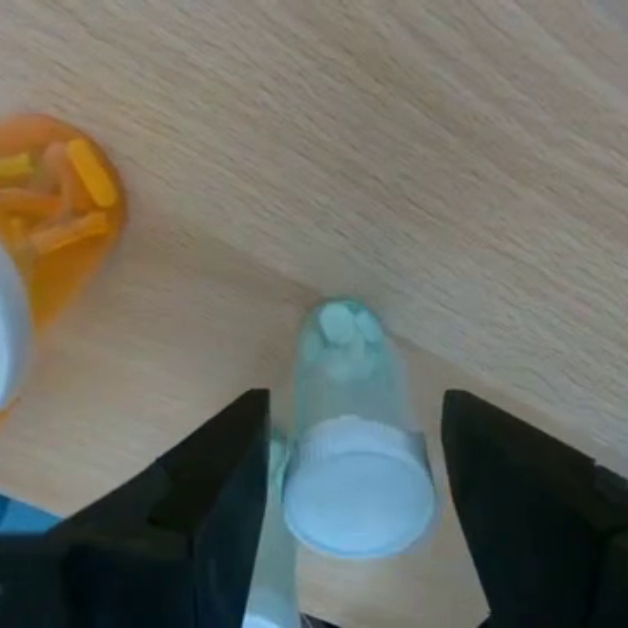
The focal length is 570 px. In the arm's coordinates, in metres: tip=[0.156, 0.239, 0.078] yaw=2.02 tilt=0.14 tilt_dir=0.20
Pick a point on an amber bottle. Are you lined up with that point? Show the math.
Amber bottle: at (40, 192)
Spot straight below the gripper: (365, 408)
Gap right in the picture ≈ -0.071 m
Gap up in the picture ≈ 0.032 m
Picture right, in the arm's axes = (cos(yaw), sin(yaw)) = (cos(2.02), sin(2.02)) = (-0.434, 0.901)
Picture up, in the arm's axes = (-sin(yaw), cos(yaw)) = (-0.901, -0.434)
Move = gap right × picture right + gap up × picture up = -0.071 × (-0.434, 0.901) + 0.032 × (-0.901, -0.434) = (0.002, -0.078) m
New position = tip + move = (0.156, 0.239) + (0.002, -0.078) = (0.158, 0.161) m
Distance to move = √(0.002² + (-0.078)²) = 0.078 m
Lined up (within 0.02 m)? 0.078 ≥ 0.02, so no
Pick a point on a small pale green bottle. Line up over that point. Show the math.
Small pale green bottle: at (348, 428)
Spot straight below the gripper: (365, 408)
Gap right in the picture ≈ -0.004 m
Gap up in the picture ≈ 0.006 m (as if seen from straight overhead; perspective puts the point's pixel below the landing spot)
Picture right, in the arm's axes = (cos(yaw), sin(yaw)) = (cos(2.02), sin(2.02)) = (-0.434, 0.901)
Picture up, in the arm's axes = (-sin(yaw), cos(yaw)) = (-0.901, -0.434)
Move = gap right × picture right + gap up × picture up = -0.004 × (-0.434, 0.901) + 0.006 × (-0.901, -0.434) = (-0.004, -0.006) m
New position = tip + move = (0.156, 0.239) + (-0.004, -0.006) = (0.152, 0.233) m
Distance to move = √((-0.004)² + (-0.006)²) = 0.007 m
Lined up already (within 0.02 m)? 0.007 < 0.02, so yes
